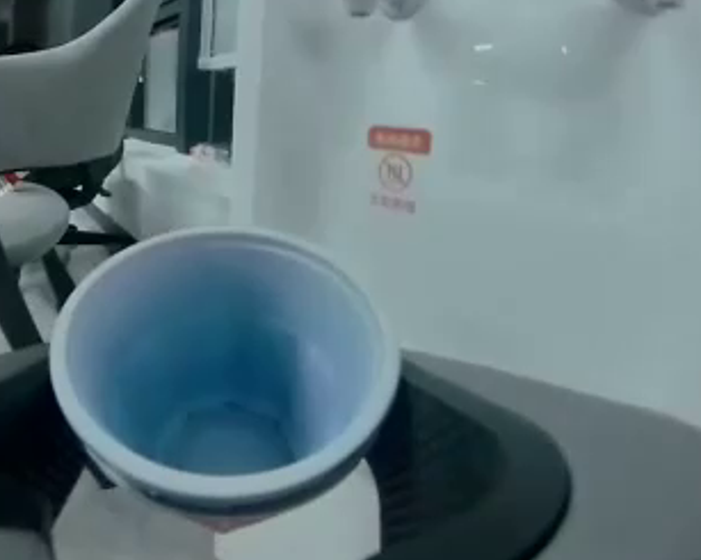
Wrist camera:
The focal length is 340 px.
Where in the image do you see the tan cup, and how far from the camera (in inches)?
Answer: I don't see any tan cup in this image.
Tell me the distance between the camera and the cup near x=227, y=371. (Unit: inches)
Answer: I'd estimate 4.2 inches.
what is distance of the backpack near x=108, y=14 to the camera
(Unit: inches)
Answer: This image doesn't seem to have a backpack in it.
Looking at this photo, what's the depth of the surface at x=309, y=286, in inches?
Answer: Maybe 3.6 inches.
